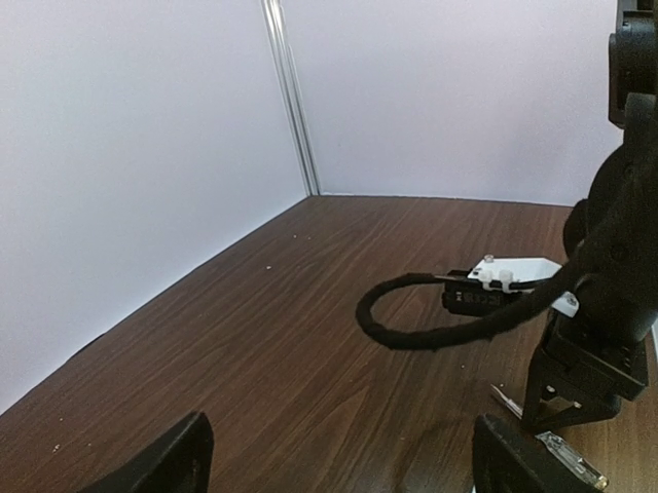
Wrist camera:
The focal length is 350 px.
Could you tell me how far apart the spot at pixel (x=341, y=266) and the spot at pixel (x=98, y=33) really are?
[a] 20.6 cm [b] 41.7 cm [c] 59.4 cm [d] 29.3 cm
c
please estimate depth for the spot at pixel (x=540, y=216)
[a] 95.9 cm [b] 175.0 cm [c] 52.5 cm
c
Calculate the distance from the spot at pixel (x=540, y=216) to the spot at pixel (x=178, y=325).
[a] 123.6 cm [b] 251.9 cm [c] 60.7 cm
c
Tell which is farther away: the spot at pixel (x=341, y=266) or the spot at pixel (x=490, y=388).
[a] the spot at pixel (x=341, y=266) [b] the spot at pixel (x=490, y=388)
a
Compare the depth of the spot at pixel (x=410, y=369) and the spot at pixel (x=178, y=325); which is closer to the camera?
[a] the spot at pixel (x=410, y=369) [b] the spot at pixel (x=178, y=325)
a
